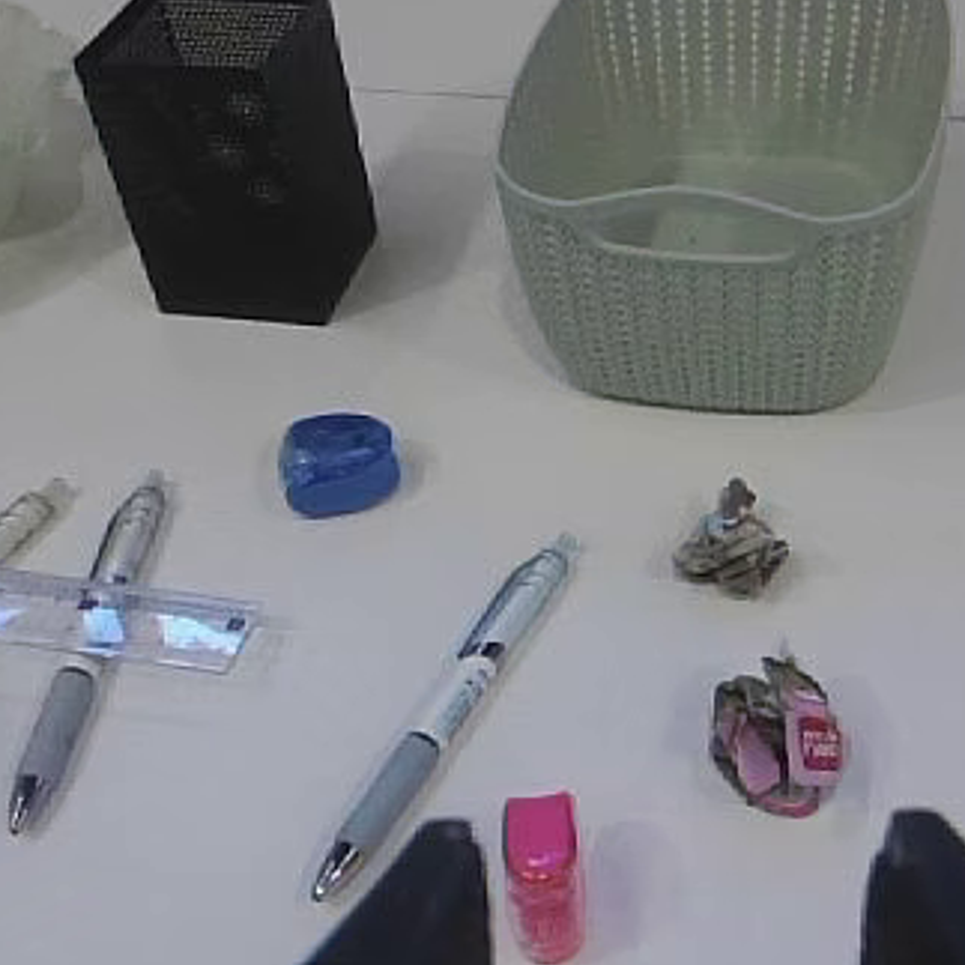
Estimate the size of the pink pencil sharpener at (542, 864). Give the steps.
Real size ~ 4.5 cm
Endpoints: (537, 797), (550, 964)
Apparent size = sqrt((550 - 537)**2 + (964 - 797)**2) = 168 px
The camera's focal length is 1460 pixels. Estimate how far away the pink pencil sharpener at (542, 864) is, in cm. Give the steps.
Distance from the camera = focal length * real size / apparent size = 1460 * 4.5 / 168 = 39.1 cm
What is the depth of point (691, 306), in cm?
49.9
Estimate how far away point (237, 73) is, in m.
0.517
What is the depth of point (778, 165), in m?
0.661
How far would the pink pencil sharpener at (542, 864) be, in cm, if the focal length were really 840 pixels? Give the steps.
Distance from the camera = focal length * real size / apparent size = 840 * 4.5 / 168 = 22.5 cm
